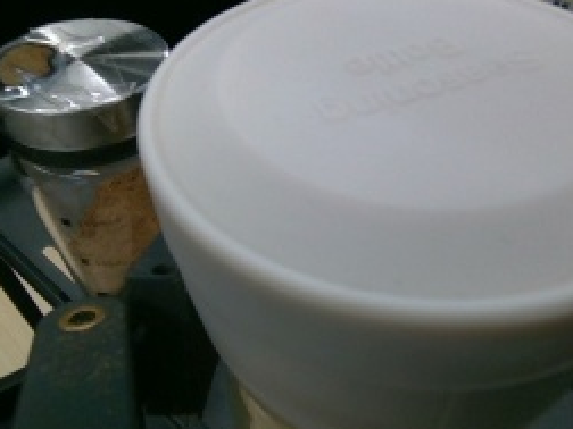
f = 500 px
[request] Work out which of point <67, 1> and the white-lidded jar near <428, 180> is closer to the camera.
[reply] the white-lidded jar near <428, 180>
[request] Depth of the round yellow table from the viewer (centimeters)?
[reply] There isn't a round yellow table in this view.
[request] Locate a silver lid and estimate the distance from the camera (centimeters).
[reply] <69, 87>, 15.5cm
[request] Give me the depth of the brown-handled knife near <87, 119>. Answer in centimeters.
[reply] I can't spot any brown-handled knife.
